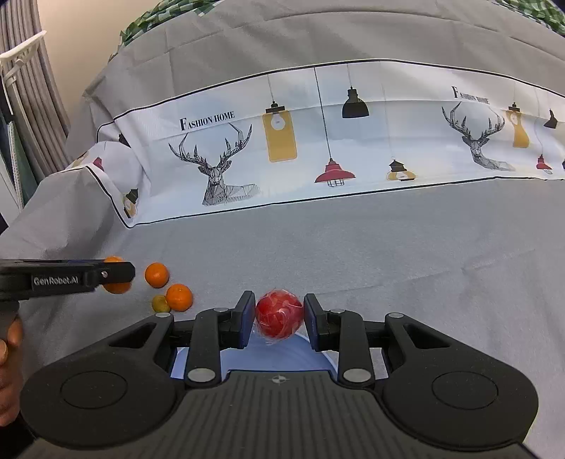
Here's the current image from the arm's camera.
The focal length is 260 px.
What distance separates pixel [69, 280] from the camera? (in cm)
about 13.3 centimeters

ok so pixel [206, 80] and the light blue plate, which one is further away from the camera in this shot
pixel [206, 80]

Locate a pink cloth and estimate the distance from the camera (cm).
pink cloth not visible

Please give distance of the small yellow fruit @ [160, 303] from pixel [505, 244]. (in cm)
about 52.3 centimeters

